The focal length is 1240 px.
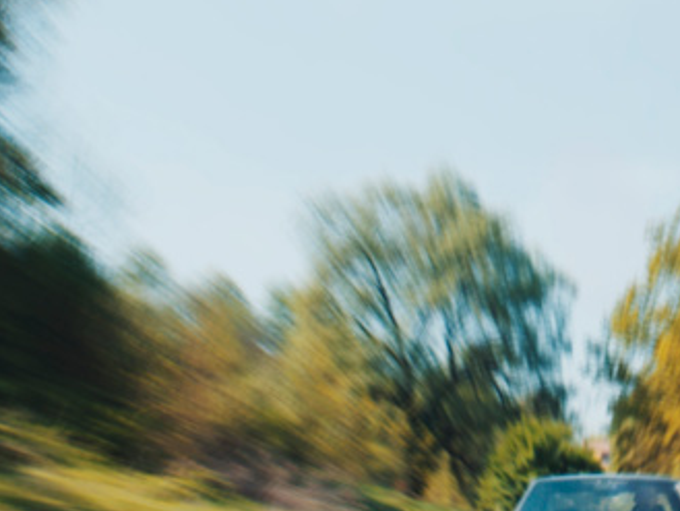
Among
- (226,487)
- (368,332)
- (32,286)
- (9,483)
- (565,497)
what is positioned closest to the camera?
(565,497)

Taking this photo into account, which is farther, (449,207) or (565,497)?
(449,207)

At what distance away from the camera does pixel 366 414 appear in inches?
2022

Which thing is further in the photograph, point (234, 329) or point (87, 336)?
point (234, 329)

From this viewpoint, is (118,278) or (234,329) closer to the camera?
(118,278)

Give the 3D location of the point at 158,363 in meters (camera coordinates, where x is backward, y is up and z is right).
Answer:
(-30.84, -2.56, -4.23)

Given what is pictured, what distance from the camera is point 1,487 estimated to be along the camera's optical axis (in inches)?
822

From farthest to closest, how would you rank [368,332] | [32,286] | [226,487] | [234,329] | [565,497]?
[368,332]
[234,329]
[226,487]
[32,286]
[565,497]

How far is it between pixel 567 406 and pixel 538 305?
5.08 metres

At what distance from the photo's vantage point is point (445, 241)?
186 feet

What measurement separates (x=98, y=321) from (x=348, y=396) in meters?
23.8

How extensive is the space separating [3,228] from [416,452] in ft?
111

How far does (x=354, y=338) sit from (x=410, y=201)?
7312mm

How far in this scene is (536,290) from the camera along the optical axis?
5729cm

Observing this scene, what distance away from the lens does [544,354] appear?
5771 cm

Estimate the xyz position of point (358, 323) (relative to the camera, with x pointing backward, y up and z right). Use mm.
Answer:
(-55807, -3027, 905)

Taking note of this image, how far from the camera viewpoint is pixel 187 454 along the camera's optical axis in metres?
33.1

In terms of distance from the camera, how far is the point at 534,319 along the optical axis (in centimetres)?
5735

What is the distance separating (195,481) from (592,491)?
22.7 metres

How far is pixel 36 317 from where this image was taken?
86.2ft

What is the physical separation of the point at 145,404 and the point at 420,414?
2775 cm

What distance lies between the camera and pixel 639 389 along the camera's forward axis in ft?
149

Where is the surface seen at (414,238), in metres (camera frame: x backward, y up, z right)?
(-56.84, 0.75, 3.43)
